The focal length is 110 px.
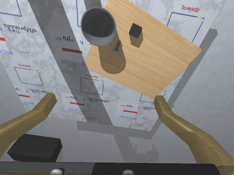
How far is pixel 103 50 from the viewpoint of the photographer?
0.40 metres

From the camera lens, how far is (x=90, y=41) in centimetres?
29.4

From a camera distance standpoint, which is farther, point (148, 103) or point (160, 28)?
point (148, 103)

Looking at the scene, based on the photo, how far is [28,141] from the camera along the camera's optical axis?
204.4 cm

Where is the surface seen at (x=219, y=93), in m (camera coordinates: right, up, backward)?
(1.191, -0.070, -1.317)

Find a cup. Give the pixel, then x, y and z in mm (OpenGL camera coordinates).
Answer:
[98, 26], at (-57, 188, -349)

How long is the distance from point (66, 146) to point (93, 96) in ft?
7.66

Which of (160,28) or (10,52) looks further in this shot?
(10,52)

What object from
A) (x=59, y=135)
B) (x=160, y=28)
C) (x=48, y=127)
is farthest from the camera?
(x=59, y=135)

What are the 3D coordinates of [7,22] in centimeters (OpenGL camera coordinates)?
(-35.0, 20.7, -36.3)

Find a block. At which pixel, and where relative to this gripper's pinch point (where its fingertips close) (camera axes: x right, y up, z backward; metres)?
(135,30), offset (0.065, 0.175, -0.210)

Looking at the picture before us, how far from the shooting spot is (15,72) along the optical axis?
47.7 cm

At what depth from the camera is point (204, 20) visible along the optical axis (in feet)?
1.07

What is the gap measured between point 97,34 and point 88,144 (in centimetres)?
232.6

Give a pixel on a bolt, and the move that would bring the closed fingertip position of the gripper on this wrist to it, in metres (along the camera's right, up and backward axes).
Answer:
[116, 48], offset (0.011, 0.141, -0.255)

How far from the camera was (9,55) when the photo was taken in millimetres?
432

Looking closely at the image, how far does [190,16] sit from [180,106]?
1378 millimetres

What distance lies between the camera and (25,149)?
1940mm

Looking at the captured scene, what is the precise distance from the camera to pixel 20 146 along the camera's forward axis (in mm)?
1968

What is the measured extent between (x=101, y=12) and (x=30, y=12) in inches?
8.55
